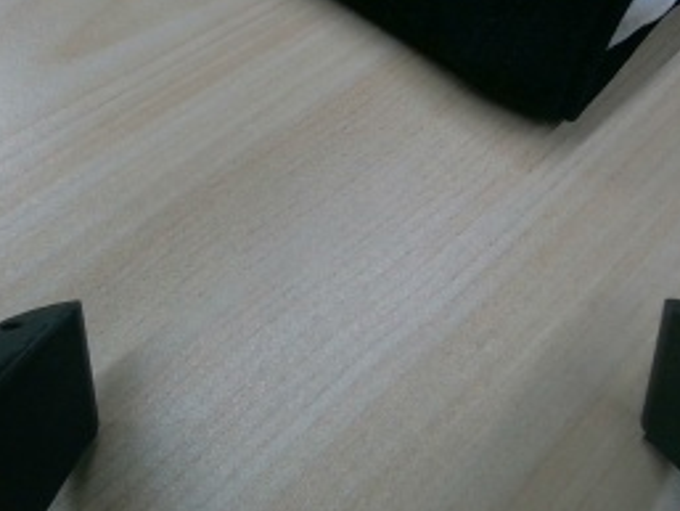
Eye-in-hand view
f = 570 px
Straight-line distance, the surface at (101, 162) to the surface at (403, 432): 0.086m.
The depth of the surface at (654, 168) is 0.130m.
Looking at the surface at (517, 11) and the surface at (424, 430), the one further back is the surface at (517, 11).
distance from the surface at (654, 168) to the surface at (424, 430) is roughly 0.080m
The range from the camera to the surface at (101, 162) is 0.125m.
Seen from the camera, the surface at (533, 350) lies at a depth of 0.108m.
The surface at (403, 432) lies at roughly 0.099m from the camera.
